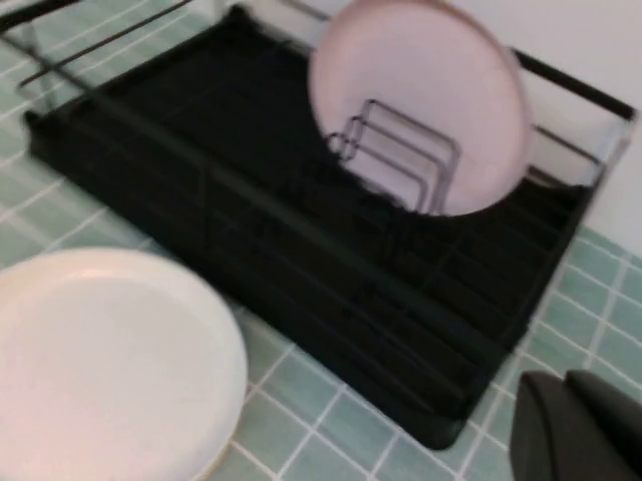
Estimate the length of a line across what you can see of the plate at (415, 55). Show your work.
Actual size: about 19.8 cm
Edge pixels: (324, 36), (526, 170)
Apparent size = sqrt((526 - 324)^2 + (170 - 36)^2) = 242 px
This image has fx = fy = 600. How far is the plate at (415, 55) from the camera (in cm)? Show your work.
Distance from the camera = focal length * actual size / apparent size = 600 * 19.8 / 242 = 49.1 cm
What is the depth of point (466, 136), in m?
0.48
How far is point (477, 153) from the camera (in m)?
0.48
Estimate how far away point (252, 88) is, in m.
0.62
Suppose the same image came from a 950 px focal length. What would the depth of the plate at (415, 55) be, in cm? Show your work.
Distance from the camera = focal length * actual size / apparent size = 950 * 19.8 / 242 = 77.7 cm
